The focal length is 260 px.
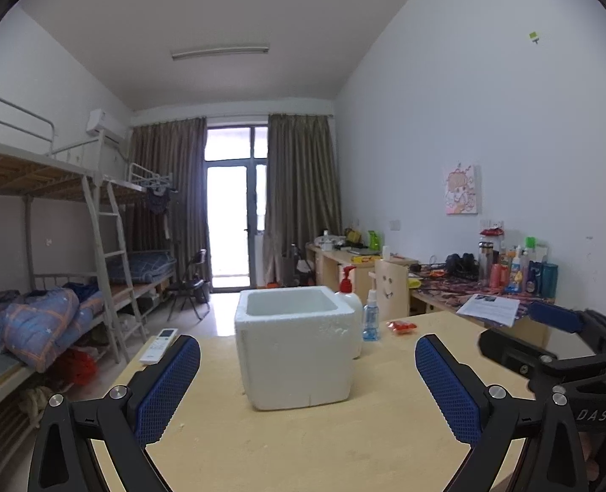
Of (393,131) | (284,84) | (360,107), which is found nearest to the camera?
(393,131)

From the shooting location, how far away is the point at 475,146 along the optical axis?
48.33 inches

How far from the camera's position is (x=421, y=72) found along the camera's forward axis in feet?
5.22

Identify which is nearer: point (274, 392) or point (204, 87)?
point (274, 392)

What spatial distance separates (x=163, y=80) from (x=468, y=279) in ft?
13.27

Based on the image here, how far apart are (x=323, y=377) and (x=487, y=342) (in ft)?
0.96

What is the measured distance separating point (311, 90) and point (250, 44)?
1.44 metres

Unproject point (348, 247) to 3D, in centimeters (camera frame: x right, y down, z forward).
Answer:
(51.0, 2.0, 291.4)

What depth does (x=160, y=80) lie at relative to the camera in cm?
267.1

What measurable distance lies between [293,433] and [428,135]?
2.02 metres

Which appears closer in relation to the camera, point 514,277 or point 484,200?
point 514,277

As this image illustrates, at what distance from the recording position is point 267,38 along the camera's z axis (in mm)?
2239

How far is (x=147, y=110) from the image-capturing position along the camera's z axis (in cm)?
332.0

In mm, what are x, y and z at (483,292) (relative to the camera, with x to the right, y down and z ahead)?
(791, 192, 927)

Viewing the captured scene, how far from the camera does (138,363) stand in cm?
45.1

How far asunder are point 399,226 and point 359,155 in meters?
1.28

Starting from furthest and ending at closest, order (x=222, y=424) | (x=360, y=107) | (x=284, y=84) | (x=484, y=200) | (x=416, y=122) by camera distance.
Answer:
(x=284, y=84) → (x=360, y=107) → (x=416, y=122) → (x=484, y=200) → (x=222, y=424)

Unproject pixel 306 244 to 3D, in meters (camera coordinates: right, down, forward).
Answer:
(0.050, -0.021, 3.833)

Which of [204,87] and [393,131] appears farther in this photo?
[204,87]

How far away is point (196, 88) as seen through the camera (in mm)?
3106

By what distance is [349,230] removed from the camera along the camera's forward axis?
3.19 m

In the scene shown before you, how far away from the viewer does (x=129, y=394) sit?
0.199 ft

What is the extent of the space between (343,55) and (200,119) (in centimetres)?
230.0
